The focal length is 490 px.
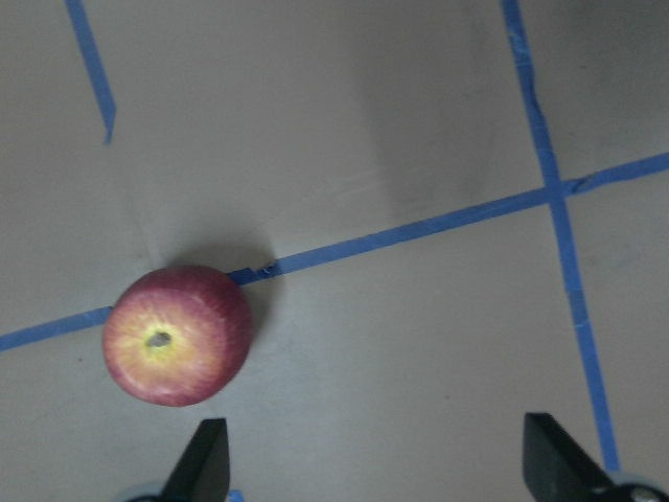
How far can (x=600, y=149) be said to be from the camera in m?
0.28

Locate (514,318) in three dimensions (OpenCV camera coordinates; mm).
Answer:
(110, 42, 300)

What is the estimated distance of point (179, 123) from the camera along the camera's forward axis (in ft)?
0.94

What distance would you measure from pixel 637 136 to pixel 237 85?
23.5 cm

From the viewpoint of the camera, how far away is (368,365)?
306 mm

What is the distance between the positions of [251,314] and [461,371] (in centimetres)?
13.7

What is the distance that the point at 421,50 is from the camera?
10.94 inches

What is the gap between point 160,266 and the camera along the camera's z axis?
0.986ft

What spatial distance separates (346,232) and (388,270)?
0.113 ft

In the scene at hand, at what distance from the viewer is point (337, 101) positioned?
283 mm

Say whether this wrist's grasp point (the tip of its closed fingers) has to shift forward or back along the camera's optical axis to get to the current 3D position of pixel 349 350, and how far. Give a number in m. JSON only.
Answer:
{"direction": "forward", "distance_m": 0.145}

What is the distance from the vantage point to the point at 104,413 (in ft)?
1.04

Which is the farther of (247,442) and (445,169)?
(247,442)

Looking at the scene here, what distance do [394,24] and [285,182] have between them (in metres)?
0.11

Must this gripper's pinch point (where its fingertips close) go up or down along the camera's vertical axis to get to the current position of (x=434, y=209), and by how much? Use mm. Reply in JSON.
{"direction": "up", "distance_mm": 82}

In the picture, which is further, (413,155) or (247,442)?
(247,442)

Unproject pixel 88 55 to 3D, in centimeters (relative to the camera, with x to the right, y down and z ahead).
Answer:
(-14.5, -11.4, 28.2)

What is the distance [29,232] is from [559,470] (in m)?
0.31

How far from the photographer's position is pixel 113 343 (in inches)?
9.52

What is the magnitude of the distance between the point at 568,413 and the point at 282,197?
0.23 m

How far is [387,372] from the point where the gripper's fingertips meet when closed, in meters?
0.15

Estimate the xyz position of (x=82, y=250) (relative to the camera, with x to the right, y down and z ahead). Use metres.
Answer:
(-0.157, 0.000, 0.300)

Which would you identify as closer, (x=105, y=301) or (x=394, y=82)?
(x=394, y=82)

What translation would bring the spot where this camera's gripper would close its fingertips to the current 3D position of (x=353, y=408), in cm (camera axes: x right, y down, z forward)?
(-0.1, 4.3, 15.1)

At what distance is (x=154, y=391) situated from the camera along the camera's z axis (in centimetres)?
24.3
